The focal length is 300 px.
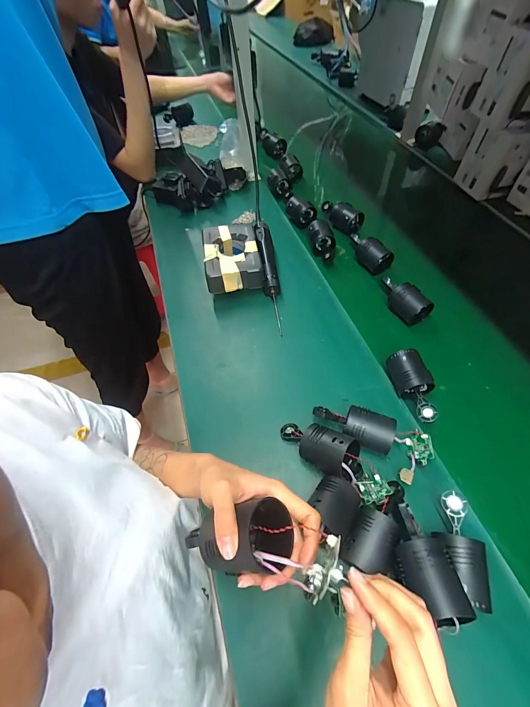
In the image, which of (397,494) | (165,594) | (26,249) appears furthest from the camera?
(26,249)

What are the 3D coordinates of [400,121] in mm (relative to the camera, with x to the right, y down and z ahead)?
(496, -852, 1107)

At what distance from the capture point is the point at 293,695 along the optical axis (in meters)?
0.344

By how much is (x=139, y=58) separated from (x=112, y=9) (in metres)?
0.113

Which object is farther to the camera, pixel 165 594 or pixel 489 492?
pixel 489 492

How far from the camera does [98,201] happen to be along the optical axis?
1.688 feet

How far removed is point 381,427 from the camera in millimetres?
421

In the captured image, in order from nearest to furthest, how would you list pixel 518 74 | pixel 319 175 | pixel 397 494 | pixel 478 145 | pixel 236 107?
pixel 397 494 → pixel 518 74 → pixel 478 145 → pixel 236 107 → pixel 319 175

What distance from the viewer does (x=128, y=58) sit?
2.374 feet

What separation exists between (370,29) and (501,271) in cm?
106.6

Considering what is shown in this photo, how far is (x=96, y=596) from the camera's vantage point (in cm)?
20.7

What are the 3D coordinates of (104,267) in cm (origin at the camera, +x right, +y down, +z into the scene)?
(-37.3, -20.1, 71.5)

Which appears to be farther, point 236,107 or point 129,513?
point 236,107

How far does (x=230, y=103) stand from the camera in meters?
1.135

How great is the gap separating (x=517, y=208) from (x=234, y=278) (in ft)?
2.508

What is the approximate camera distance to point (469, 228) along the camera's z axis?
34.27 inches

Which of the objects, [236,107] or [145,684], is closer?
[145,684]

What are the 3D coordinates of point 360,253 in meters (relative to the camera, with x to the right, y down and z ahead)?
(0.211, -0.223, 0.672)

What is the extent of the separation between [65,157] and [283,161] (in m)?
0.637

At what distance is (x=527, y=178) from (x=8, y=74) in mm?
1035

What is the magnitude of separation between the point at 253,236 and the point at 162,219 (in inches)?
14.81

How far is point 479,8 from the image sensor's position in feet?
2.353

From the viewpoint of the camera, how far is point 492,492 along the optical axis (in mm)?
528
